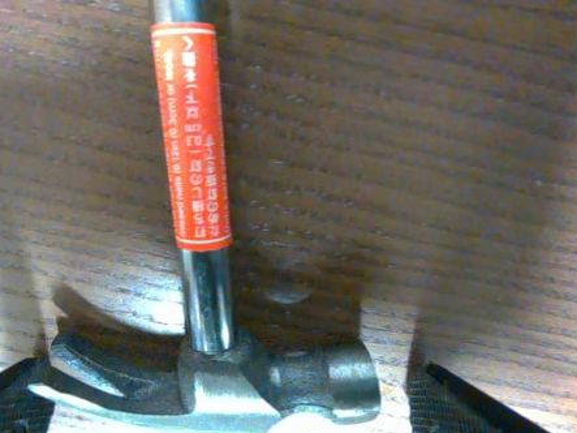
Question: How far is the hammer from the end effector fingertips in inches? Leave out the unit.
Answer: 0.7

